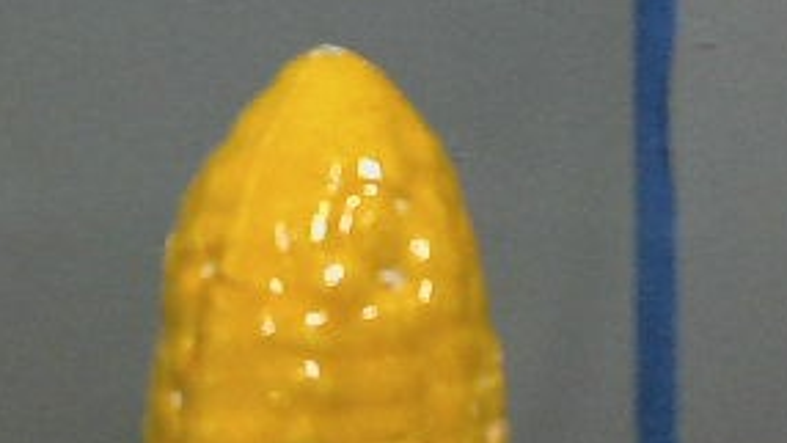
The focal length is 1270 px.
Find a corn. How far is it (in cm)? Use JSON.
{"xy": [328, 430], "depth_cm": 13.0}
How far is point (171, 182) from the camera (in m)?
0.316
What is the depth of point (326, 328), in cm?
13.1
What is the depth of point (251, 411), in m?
0.132
